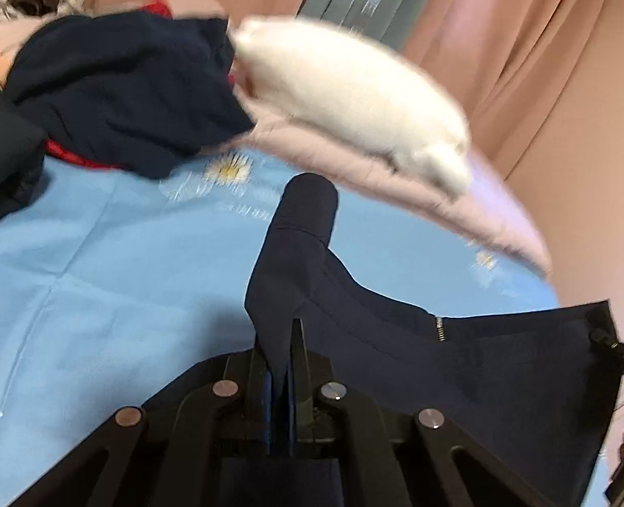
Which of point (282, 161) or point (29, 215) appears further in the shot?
point (282, 161)

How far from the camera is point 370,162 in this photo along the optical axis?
576 mm

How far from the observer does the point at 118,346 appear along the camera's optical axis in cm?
22.6

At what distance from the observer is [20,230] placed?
23.0cm

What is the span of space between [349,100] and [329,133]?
2.92 inches

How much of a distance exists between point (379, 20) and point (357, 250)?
3.286 ft

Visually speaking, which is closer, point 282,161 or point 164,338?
point 164,338

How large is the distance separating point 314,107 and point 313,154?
0.280 feet

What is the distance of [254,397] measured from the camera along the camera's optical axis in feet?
0.254

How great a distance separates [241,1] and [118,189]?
0.975 meters

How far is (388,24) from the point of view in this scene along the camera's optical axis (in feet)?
3.063

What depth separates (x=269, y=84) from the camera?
0.498m

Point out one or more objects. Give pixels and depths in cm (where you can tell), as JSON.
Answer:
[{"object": "white pillow", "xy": [349, 88], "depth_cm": 49.2}, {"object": "dark blue shirt", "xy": [461, 374]}, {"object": "bed", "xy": [104, 282], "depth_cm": 25.6}]

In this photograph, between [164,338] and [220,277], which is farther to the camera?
[220,277]

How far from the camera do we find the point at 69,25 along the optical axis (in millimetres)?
233

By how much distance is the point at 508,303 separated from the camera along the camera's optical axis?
58.2 cm

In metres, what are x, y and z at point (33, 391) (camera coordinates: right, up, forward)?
(-0.218, -0.113, 0.157)

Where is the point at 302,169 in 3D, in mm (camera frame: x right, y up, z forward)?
(-16, 149, 543)
